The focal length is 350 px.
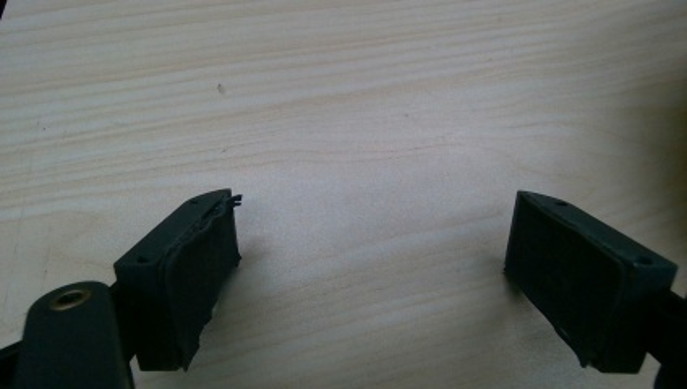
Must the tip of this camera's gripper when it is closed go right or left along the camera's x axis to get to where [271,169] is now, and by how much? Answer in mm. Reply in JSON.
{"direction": "left", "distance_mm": 34}

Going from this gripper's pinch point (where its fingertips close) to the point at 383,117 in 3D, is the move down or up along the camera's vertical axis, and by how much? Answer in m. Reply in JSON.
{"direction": "up", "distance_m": 0.036}

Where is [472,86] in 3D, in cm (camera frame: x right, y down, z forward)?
(5.0, -4.2, 13.6)

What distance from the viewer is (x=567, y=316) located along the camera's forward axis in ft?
0.234

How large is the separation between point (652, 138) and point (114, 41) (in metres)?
0.215

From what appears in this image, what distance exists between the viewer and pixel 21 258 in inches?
4.11

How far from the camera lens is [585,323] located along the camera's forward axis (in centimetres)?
6.7

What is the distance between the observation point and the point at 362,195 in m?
0.114

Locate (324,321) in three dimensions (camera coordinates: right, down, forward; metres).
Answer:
(-0.005, 0.035, 0.096)

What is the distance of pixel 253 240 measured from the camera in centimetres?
10.7

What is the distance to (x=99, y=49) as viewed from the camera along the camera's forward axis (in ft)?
0.486

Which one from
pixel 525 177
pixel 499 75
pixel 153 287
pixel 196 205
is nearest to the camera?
pixel 153 287

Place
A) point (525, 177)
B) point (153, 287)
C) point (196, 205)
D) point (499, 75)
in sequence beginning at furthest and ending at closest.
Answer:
point (499, 75) → point (525, 177) → point (196, 205) → point (153, 287)

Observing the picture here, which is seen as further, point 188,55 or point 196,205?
point 188,55

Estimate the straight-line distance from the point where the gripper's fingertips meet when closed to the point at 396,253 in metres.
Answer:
0.015

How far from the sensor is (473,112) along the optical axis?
130 millimetres

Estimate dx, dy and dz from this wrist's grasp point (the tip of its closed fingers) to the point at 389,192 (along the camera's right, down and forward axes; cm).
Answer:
(0.5, -0.8, 0.1)

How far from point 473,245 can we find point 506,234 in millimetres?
11

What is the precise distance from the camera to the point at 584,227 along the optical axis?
2.76 inches

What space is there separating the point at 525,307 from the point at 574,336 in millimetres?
27

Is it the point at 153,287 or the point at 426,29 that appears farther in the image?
the point at 426,29

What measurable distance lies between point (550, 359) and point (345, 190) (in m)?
0.073

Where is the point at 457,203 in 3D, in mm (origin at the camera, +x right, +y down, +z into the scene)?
(36, 3, 112)

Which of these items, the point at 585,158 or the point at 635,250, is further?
the point at 585,158

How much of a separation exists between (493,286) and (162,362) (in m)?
0.084

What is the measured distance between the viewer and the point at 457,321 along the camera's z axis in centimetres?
9.5

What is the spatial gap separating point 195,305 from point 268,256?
3.4 centimetres
